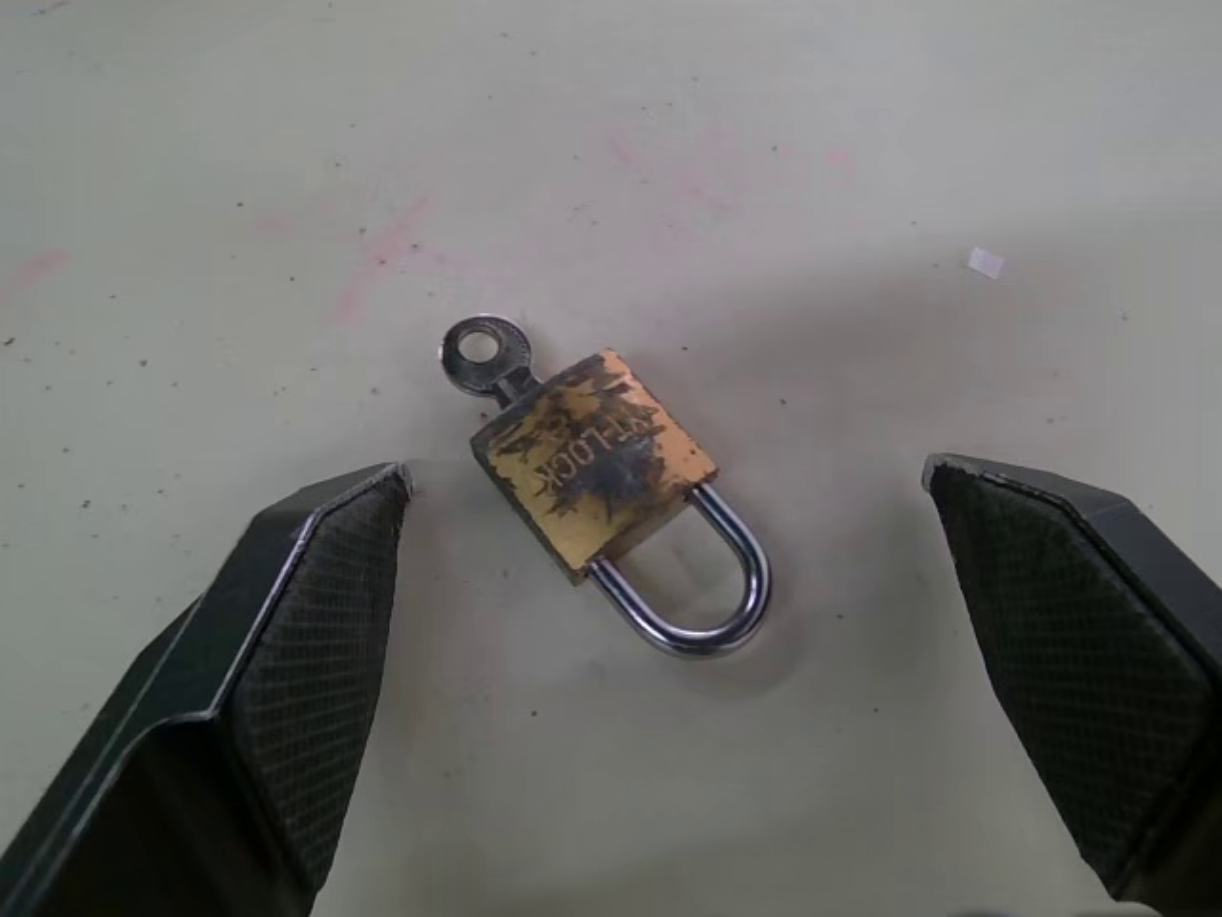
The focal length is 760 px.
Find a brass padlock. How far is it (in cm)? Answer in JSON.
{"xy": [583, 449], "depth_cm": 9.9}
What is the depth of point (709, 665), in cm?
9.9
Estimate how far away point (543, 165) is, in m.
0.131
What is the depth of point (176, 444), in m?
0.110
